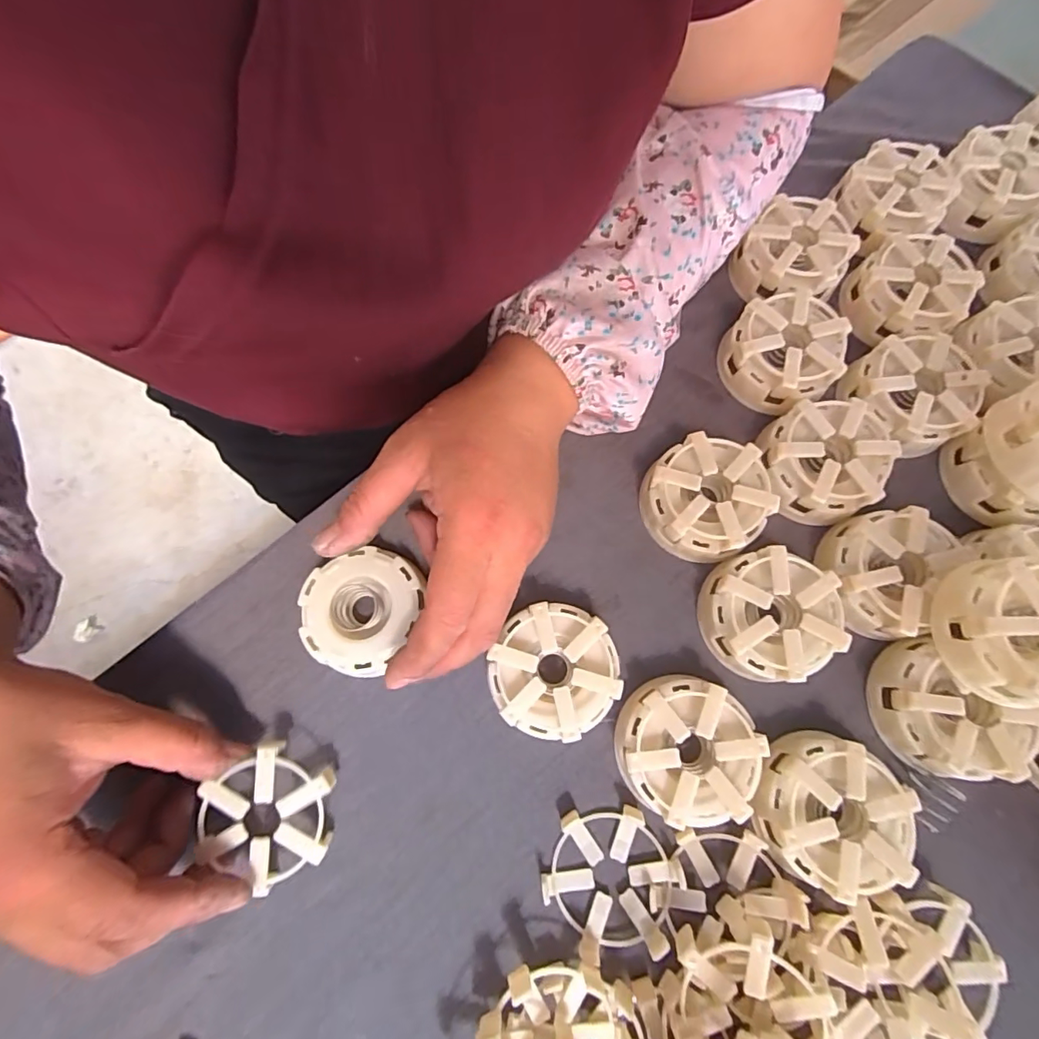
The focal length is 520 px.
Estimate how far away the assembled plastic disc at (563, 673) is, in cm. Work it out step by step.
Edges: (555, 602), (555, 741)
Real size ≈ 6.9 cm
Size in pixels = 741 − 602 = 139 px
Distance = focal length × real size / size in pixels = 520 × 6.9 / 139 = 25.8 cm
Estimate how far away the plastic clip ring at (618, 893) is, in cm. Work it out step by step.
Edges: (559, 830), (697, 890)
Real size ≈ 7.0 cm
Size in pixels = √((697 − 559)² + (890 − 830)²) = 150 px
Distance = focal length × real size / size in pixels = 520 × 7.0 / 150 = 24.3 cm
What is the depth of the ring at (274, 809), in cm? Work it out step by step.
Edges: (262, 742), (262, 898)
Real size ≈ 7.3 cm
Size in pixels = 898 − 742 = 156 px
Distance = focal length × real size / size in pixels = 520 × 7.3 / 156 = 24.3 cm
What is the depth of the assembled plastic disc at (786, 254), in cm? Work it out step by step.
Edges: (736, 250), (858, 250)
Real size ≈ 7.6 cm
Size in pixels = 858 − 736 = 122 px
Distance = focal length × real size / size in pixels = 520 × 7.6 / 122 = 32.4 cm
